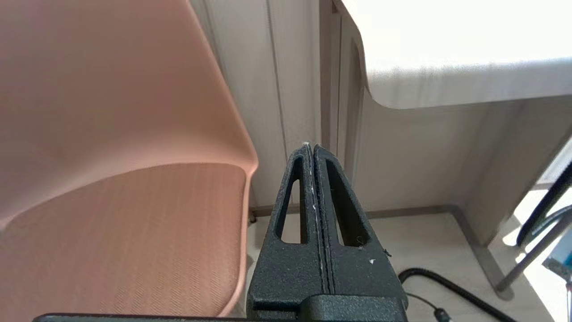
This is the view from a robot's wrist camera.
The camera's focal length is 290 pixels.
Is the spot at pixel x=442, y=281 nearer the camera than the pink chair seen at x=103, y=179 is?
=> no
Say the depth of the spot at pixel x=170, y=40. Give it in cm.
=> 51.1
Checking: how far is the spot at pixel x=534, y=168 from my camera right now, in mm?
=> 679
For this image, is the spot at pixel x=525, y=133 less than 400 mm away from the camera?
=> no
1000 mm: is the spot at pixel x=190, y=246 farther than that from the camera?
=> no
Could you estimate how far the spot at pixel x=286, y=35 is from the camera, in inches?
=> 25.0
